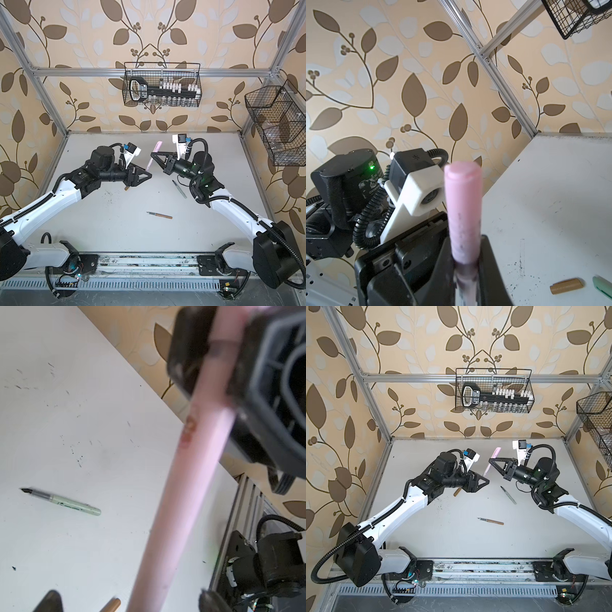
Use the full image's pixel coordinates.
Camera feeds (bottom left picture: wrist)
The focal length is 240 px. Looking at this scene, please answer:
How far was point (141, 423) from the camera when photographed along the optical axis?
564 mm

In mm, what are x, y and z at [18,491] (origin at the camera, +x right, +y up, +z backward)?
(-193, -44, -329)

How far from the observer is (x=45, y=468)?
371 millimetres

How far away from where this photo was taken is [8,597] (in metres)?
0.266

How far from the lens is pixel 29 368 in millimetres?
447

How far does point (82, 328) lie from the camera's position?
608 millimetres

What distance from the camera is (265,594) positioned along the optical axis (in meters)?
0.430

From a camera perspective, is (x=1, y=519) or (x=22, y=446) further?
(x=22, y=446)

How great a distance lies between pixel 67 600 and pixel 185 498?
312 millimetres

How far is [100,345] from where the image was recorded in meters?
0.620

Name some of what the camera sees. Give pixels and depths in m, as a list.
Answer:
- pink pen [180, 475]: 0.064 m

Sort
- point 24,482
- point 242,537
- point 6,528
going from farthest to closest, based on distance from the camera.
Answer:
point 242,537 → point 24,482 → point 6,528

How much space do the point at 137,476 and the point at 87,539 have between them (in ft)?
0.534

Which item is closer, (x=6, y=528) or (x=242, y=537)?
(x=6, y=528)

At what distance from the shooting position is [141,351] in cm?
70.4

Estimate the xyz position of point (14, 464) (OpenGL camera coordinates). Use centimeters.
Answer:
(-20.7, -0.8, -34.3)

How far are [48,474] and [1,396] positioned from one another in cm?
14.8

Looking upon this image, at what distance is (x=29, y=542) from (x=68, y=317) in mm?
524
